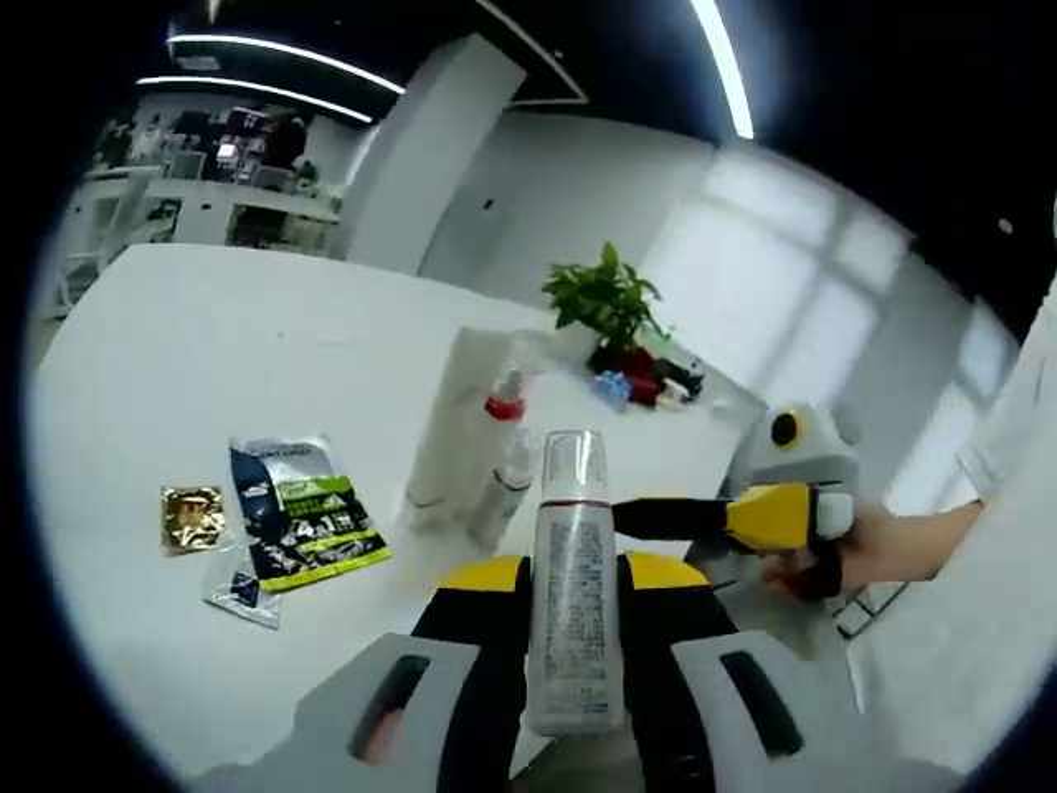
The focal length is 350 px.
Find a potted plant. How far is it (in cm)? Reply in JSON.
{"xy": [600, 301], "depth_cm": 94.0}
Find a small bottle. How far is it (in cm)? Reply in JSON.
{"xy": [507, 486], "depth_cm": 27.4}
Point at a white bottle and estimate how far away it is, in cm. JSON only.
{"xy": [573, 643], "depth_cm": 8.4}
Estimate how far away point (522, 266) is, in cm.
276.4
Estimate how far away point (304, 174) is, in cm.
312.3
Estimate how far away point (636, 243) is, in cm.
230.5
